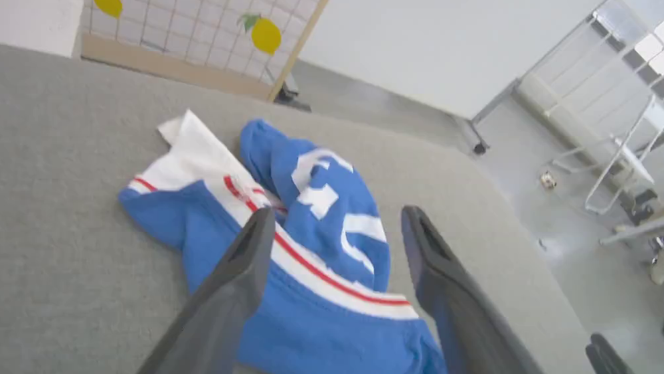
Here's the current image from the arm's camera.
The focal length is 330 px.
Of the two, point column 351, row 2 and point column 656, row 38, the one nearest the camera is point column 351, row 2.
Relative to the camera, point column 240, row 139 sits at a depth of 311 mm.
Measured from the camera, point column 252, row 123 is 320 mm away.
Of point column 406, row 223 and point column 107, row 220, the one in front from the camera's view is point column 406, row 223.
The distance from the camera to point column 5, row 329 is 145 mm.
